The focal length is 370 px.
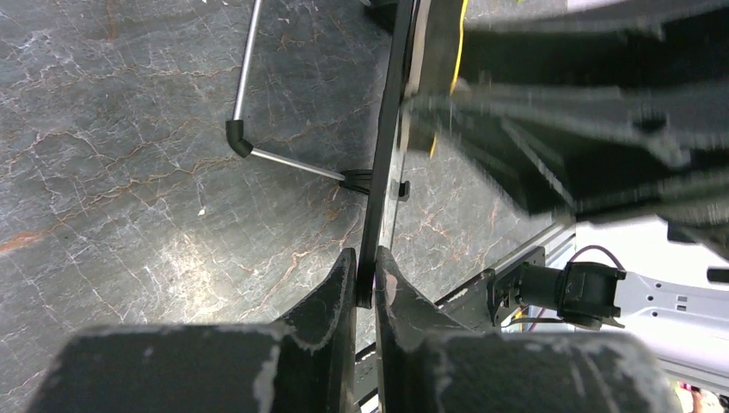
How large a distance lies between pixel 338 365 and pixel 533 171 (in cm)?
12.8

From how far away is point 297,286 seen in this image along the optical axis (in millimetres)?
293

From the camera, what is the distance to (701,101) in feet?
0.360

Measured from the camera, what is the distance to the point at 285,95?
0.274 metres

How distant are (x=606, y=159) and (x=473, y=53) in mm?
67

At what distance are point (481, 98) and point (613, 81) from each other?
0.065 meters

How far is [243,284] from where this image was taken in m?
0.260

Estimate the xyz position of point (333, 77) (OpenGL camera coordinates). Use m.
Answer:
(-0.031, 0.106, -0.304)

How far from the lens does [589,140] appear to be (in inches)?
5.33

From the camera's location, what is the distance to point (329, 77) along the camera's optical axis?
0.991 feet

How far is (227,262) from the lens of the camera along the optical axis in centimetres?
25.1

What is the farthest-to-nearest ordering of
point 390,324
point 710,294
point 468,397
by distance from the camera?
point 710,294 > point 390,324 > point 468,397

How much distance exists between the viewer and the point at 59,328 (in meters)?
0.189

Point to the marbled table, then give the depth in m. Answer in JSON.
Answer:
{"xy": [129, 172], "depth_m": 0.206}

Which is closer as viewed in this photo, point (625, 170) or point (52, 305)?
point (625, 170)

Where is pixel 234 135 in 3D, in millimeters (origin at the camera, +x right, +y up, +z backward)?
(-91, 48, -247)

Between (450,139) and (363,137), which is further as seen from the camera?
(363,137)

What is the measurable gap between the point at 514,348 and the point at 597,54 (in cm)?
15.0

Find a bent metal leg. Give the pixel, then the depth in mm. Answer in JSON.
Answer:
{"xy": [249, 151], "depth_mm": 255}
